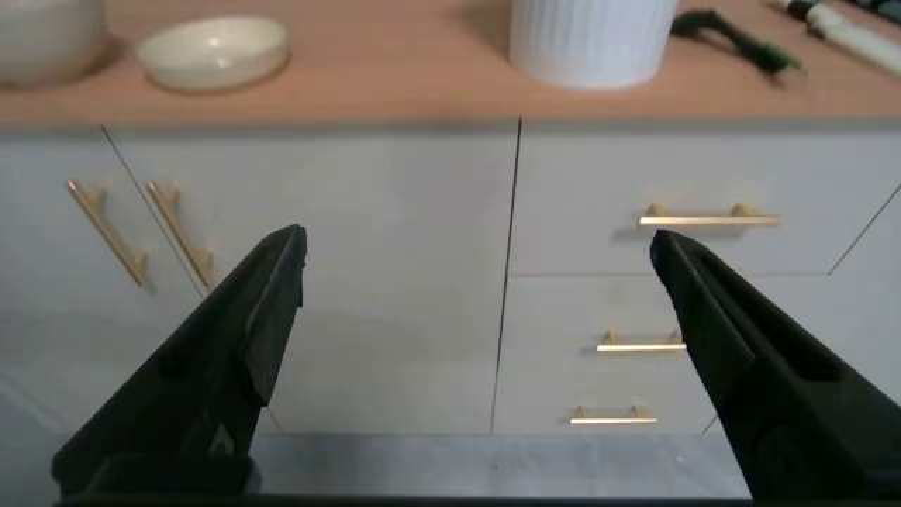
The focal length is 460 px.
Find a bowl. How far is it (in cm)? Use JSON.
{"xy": [194, 48], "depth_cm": 40.2}
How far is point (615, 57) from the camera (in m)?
0.335
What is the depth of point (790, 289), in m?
0.520
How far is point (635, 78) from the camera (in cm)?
35.1
